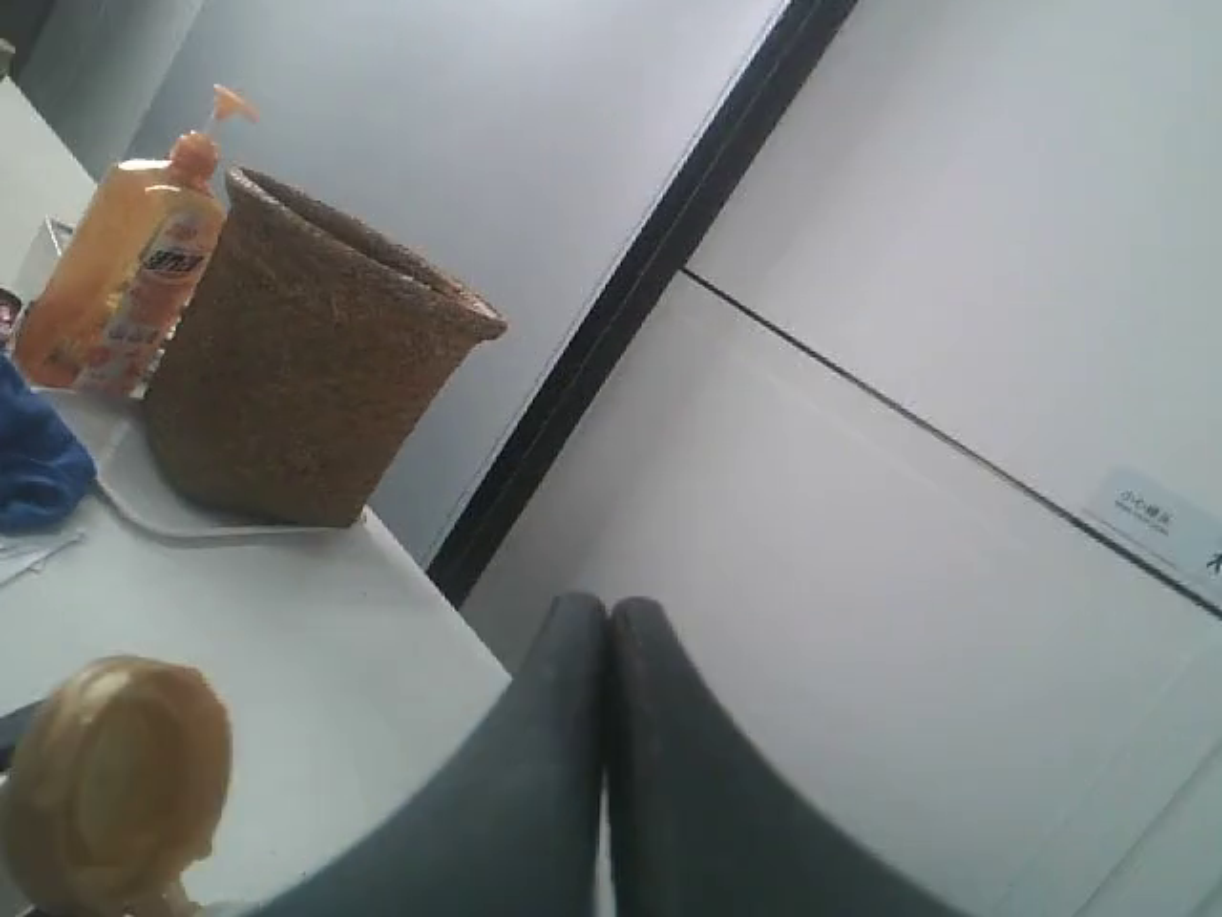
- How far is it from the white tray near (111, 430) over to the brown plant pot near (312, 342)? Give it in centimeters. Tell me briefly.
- approx 20.0 cm
